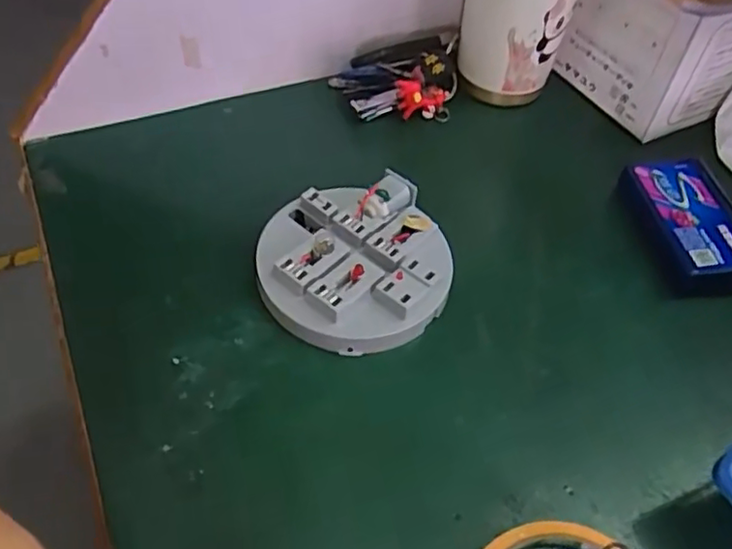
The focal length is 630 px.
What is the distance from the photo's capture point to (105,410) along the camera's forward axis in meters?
0.293

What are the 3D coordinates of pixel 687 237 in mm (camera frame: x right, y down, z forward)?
(182, -21, 360)

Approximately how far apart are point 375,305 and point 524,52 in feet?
0.714

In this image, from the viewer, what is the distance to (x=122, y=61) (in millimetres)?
392

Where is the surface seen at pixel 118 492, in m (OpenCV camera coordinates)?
(-0.106, 0.093, 0.271)

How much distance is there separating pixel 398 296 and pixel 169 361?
11.7cm

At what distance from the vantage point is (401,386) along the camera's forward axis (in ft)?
1.005

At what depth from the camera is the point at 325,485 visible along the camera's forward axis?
278 millimetres

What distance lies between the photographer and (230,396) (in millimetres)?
300

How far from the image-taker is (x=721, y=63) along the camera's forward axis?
0.419m

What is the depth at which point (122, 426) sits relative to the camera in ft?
0.945

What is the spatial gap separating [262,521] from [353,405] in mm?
64

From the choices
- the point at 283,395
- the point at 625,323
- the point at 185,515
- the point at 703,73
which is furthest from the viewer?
the point at 703,73

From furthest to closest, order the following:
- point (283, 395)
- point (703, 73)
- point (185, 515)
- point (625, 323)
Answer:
point (703, 73) → point (625, 323) → point (283, 395) → point (185, 515)

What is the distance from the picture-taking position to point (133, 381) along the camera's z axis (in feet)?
0.991

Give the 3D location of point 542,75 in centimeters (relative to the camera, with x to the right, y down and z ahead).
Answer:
(12.4, -14.0, 44.6)

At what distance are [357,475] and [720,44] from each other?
34.8cm

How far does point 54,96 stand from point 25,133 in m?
0.033

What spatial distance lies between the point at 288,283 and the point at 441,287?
0.078m

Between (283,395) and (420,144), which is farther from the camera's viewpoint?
(420,144)

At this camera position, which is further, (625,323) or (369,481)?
(625,323)

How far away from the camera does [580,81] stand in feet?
1.559

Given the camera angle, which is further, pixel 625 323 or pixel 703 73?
pixel 703 73
